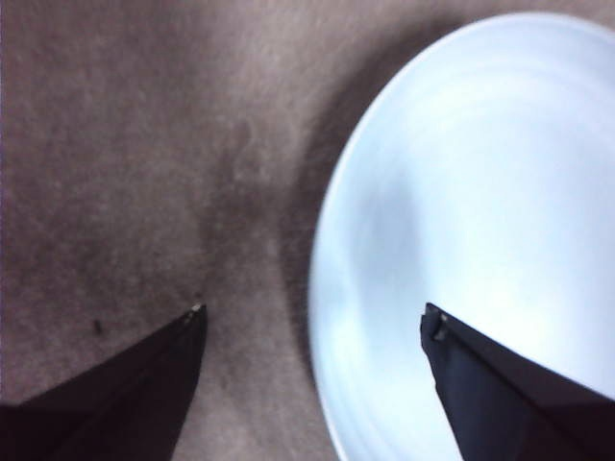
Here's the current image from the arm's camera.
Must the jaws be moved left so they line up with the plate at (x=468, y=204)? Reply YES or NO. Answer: NO.
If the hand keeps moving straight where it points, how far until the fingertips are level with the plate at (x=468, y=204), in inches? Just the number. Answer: 1.7
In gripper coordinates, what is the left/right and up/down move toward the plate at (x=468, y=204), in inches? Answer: right: 2.3, up: 0.9
